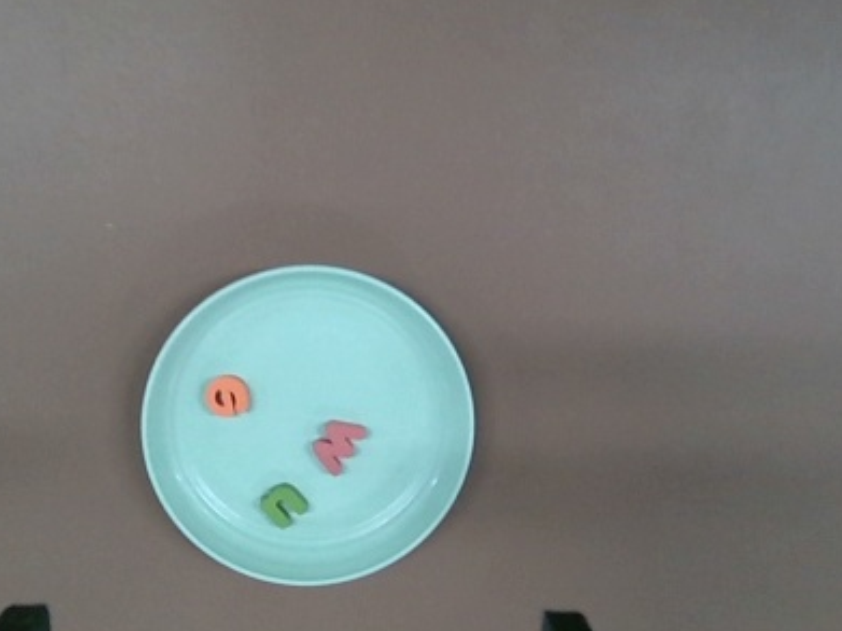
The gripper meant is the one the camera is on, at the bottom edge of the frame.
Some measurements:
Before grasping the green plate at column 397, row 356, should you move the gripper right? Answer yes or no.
yes

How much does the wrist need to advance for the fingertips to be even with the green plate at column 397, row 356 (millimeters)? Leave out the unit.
350

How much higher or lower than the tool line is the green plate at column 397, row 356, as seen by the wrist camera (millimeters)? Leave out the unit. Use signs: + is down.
-1

